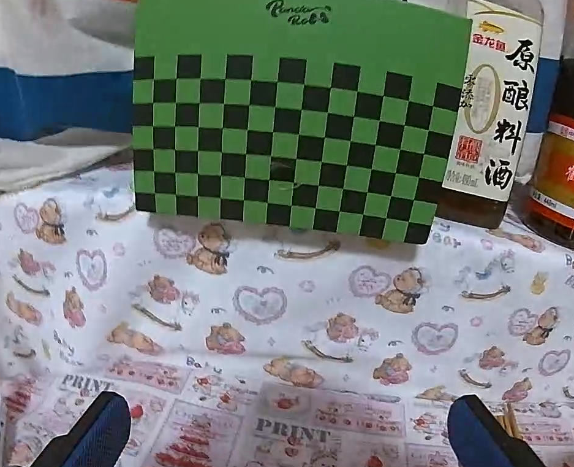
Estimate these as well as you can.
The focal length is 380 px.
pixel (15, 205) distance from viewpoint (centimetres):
24.4
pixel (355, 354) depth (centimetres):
27.1
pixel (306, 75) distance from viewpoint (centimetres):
17.8
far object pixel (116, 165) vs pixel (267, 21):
pixel (116, 165)
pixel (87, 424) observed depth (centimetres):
7.8
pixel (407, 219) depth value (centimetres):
20.6
